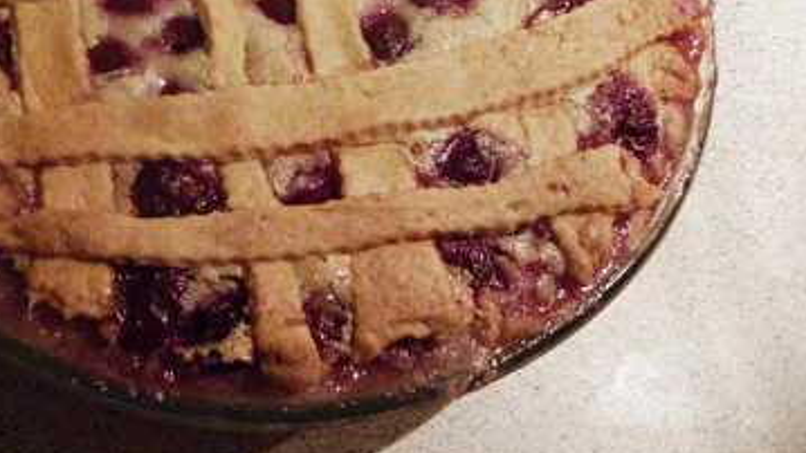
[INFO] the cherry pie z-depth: 407 mm
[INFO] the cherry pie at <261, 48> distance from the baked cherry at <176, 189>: 47 mm
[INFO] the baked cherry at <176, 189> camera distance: 387 mm
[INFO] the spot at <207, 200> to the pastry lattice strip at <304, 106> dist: 35 mm
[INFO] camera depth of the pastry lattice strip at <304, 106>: 393 mm
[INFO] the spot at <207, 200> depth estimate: 387 mm
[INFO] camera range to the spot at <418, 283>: 380 mm
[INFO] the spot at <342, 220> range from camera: 382 mm
